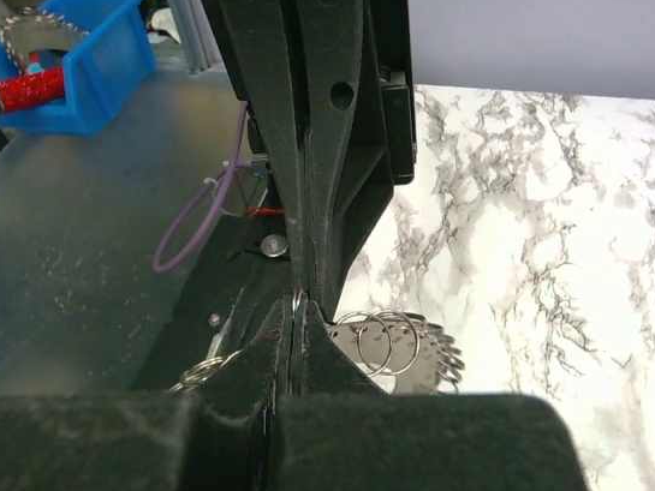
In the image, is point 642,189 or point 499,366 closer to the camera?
point 499,366

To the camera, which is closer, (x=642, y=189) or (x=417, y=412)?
(x=417, y=412)

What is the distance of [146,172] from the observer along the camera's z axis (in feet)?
1.993

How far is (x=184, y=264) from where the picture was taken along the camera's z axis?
50.1cm

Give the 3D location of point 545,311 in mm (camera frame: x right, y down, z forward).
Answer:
(198, 60, 432)

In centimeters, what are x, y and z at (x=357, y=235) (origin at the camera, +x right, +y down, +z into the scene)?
(1.2, -0.4, 19.7)

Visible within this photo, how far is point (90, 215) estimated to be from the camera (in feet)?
1.849

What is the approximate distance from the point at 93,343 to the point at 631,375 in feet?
1.570

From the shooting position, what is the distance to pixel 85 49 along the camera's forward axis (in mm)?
614

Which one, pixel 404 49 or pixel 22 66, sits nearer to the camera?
pixel 404 49

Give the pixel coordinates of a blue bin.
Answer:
(63, 58)

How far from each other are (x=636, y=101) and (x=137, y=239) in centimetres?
65.2

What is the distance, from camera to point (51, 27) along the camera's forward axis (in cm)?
69.0

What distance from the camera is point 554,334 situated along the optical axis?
1.367 ft

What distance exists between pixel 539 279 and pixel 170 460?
1.551 feet

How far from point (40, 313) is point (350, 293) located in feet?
1.048

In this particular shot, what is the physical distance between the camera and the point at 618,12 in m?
0.589

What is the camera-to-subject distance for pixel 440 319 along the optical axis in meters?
0.435
